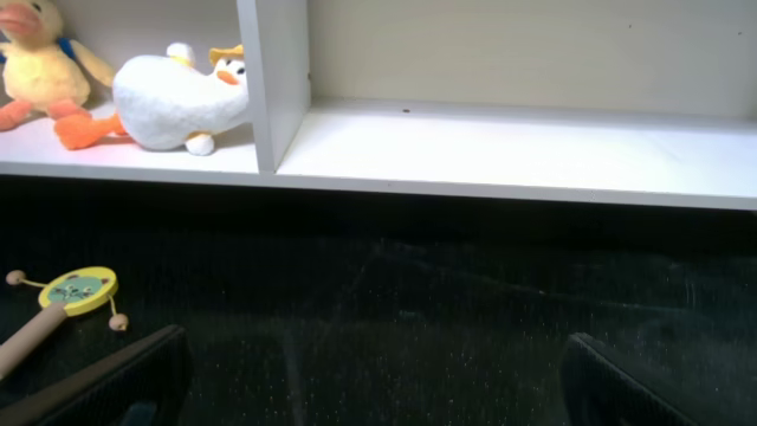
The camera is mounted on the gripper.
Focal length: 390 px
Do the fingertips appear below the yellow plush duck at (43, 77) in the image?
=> yes
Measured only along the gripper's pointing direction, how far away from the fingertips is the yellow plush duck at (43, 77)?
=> 299 millimeters
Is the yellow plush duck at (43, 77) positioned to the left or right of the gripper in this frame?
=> left
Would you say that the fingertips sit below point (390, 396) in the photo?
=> no
